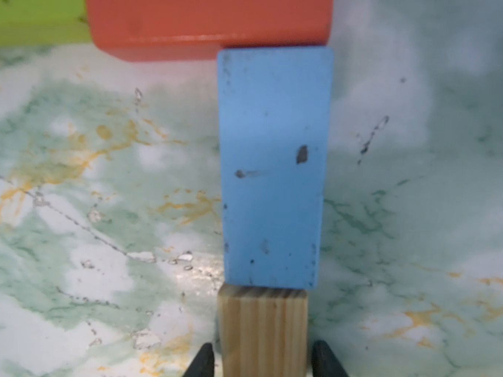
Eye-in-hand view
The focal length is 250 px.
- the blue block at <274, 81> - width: 2.8cm
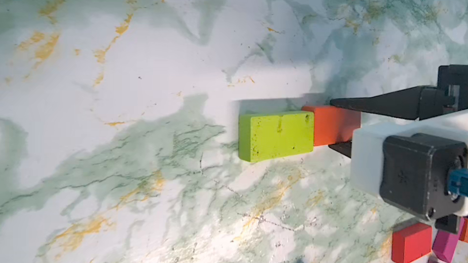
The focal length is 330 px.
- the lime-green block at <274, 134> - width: 2.9cm
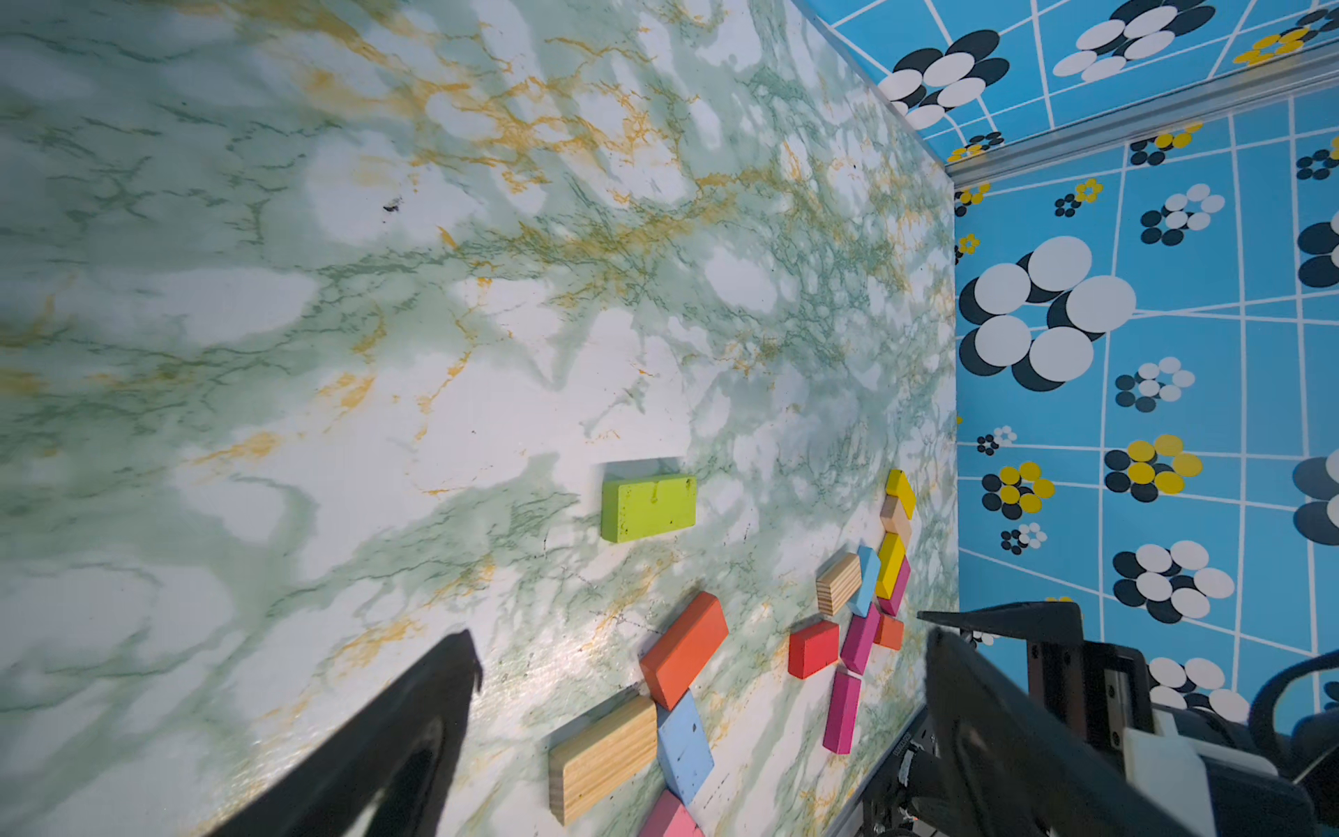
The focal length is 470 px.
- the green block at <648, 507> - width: 3.1cm
